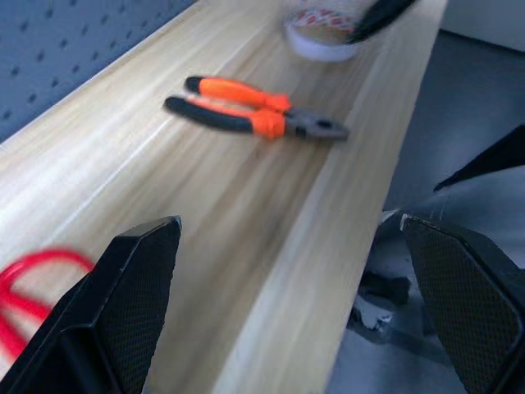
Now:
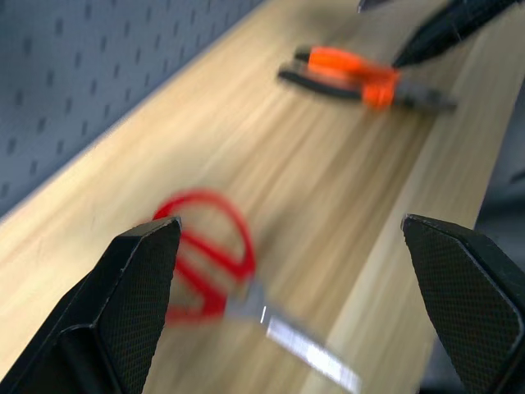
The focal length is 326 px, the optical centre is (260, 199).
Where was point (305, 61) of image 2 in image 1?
[195, 92]
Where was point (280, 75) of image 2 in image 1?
[168, 108]
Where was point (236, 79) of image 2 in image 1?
[119, 112]
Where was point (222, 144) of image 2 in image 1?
[94, 189]
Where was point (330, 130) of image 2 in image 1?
[218, 167]
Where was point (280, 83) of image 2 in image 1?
[169, 116]
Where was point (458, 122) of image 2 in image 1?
[351, 153]
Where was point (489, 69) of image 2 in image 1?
[381, 97]
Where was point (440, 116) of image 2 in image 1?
[334, 148]
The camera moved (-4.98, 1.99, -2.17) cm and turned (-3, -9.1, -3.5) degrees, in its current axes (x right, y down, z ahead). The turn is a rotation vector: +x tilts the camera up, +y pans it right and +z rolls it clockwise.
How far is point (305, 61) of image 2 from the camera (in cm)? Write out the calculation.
Match in image 1: (195, 92)
Lens distortion: small
Corrected for the turn = (195, 92) rotated by (3, 9.1, 3.5) degrees = (254, 73)
Shift in x = 254 - 305 = -51 px
Pixels from centre = 254 - 260 = -6 px
Depth = (focal length * move right - pixels from centre * move ahead) / shift = (326 * (-4.98) - (-6) * (-2.17)) / (-51) = (-1623.48 - 13.02) / (-51) = -1636.5 / (-51) = 32.1 cm
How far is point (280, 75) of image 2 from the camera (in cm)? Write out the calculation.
Match in image 1: (168, 108)
Lens distortion: small
Corrected for the turn = (168, 108) rotated by (3, 9.1, 3.5) degrees = (227, 88)
Shift in x = 227 - 280 = -53 px
Pixels from centre = 227 - 260 = -33 px
Depth = (focal length * move right - pixels from centre * move ahead) / shift = (326 * (-4.98) - (-33) * (-2.17)) / (-53) = (-1623.48 - 71.61) / (-53) = -1695.09 / (-53) = 32.0 cm
